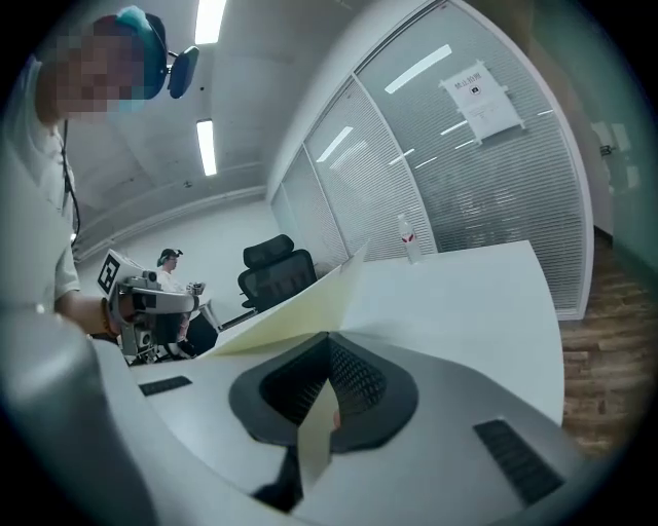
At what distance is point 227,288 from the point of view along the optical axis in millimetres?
2993

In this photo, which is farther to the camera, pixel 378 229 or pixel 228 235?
pixel 228 235

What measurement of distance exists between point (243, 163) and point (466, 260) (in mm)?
4083

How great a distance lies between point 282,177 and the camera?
97.76 inches

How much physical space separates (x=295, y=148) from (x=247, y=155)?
1722 mm

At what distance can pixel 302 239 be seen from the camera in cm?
276.9

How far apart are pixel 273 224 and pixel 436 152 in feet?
11.526

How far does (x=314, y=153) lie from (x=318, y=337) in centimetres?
209.0

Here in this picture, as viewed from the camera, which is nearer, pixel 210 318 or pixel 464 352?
pixel 464 352

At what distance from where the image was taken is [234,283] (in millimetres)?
3078

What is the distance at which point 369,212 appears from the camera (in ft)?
4.627

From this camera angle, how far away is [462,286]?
32.6 cm

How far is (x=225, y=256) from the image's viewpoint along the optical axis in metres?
3.040

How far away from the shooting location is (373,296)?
506 mm

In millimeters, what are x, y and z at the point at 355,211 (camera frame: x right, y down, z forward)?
(259, -498, 1549)

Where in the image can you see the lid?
(314,430)

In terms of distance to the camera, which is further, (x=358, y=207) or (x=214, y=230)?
(x=214, y=230)

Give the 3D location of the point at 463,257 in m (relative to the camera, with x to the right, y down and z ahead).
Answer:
(0.496, -0.008, 0.478)
